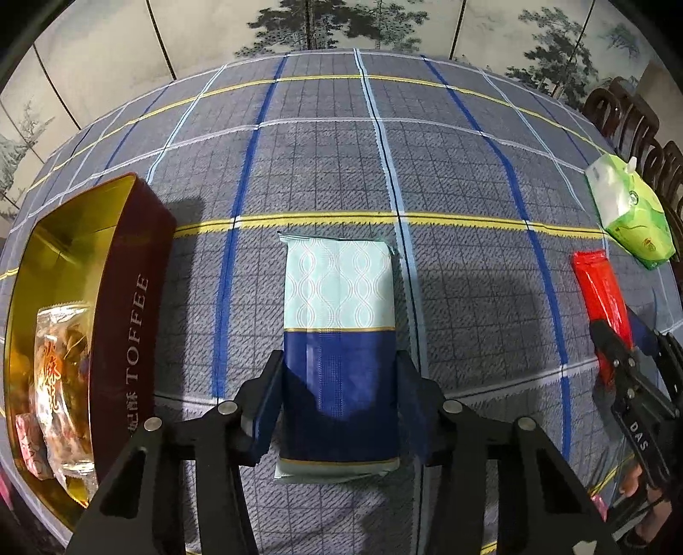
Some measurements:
Input: Depth reading at the toffee tin located at (128, 299) in centimetres?
Output: 10.5 cm.
Input: Tell me whether pixel (386, 101) is closer to the camera than the desk located at (469, 170).
Output: Nope.
Input: Could you check which is nearer to the camera, pixel (273, 334) or pixel (395, 390)?
Output: Pixel (395, 390).
Input: How far away from the viewer does the blue-mint packet located at (339, 299) sit in centimetres?
Output: 11.7 cm.
